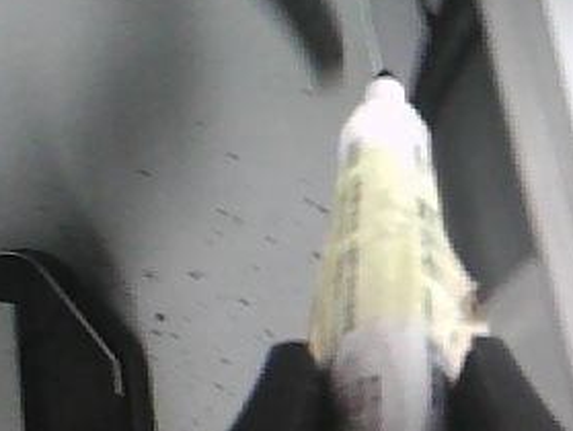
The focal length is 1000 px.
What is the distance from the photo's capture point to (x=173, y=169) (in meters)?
1.15

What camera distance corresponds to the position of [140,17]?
47.58 inches

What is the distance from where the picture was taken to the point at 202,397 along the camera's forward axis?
1.07 m

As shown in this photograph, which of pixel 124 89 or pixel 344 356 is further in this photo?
pixel 124 89

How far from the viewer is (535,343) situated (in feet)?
0.99

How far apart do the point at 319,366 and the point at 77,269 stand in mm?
1036

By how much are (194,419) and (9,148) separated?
0.37 metres

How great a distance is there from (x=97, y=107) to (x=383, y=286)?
109.4 cm

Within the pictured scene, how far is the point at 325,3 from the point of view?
0.17 m

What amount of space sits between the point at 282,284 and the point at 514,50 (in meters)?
0.82

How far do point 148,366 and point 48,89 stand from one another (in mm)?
346

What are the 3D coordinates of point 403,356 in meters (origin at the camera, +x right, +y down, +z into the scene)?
(0.012, 0.015, 0.106)

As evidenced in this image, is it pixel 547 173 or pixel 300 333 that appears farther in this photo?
pixel 300 333

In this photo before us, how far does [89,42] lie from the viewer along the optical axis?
1.20 meters

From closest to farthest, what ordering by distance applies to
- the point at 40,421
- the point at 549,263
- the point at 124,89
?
1. the point at 549,263
2. the point at 40,421
3. the point at 124,89

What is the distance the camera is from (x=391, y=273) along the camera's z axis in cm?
11.7

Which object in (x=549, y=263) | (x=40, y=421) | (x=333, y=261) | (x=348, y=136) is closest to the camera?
(x=333, y=261)

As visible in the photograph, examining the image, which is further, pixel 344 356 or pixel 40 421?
pixel 40 421

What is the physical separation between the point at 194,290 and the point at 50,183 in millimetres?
205

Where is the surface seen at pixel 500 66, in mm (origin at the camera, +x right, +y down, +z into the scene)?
(62, -43, 287)

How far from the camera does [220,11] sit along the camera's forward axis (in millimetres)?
1199

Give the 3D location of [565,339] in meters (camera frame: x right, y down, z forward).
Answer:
(0.075, 0.033, 0.267)

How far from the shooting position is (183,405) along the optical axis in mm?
1066
